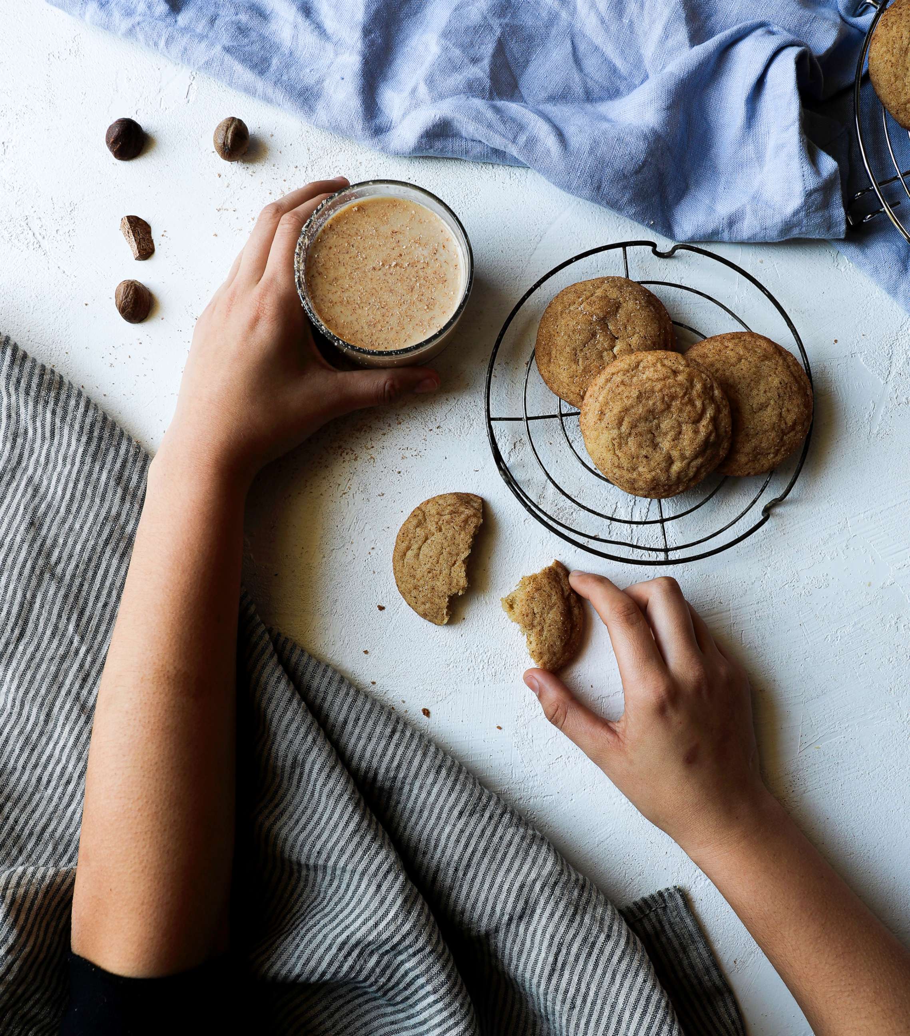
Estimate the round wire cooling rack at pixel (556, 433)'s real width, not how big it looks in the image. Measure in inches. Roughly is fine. Somewhere near 7 inches.
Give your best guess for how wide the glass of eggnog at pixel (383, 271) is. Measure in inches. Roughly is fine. roughly 3 inches
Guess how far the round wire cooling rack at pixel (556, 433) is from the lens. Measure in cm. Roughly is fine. 60 centimetres or so.
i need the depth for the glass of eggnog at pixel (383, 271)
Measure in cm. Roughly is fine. 56 centimetres or so.
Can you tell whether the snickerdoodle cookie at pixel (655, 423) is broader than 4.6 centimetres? Yep
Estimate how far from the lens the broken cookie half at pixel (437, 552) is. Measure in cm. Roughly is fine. It's 58 centimetres away.
